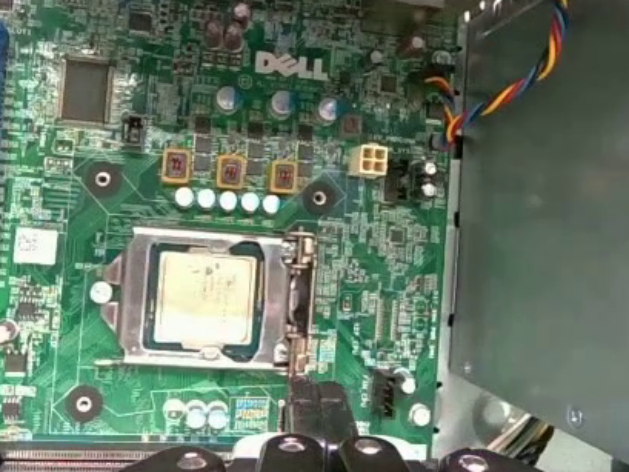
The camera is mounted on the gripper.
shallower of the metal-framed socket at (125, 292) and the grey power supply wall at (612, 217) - The grey power supply wall
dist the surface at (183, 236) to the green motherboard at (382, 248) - 7.2 cm
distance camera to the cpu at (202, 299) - 20.5 cm
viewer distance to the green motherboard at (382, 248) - 22.7 cm
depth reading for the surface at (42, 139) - 19.8 cm
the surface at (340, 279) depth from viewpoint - 22.3 cm
